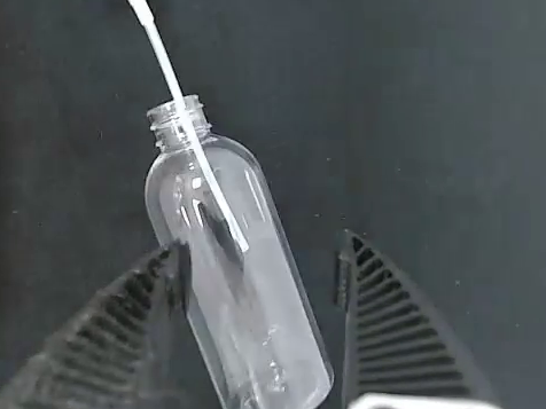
Work out which of the surface at (94,332) and the surface at (480,170) is closer to the camera. the surface at (94,332)
Let me know the depth of the surface at (459,12). Roughly is fine. ~25cm
How far is the surface at (229,115) from me, looking through this camera? Roughly is fine. ~21cm
For the log: distance between the surface at (523,328) and the surface at (459,12)? Roughly is fine. ~16cm
Please tell me whether the surface at (523,328) or the surface at (13,330) is farther from the camera. the surface at (523,328)
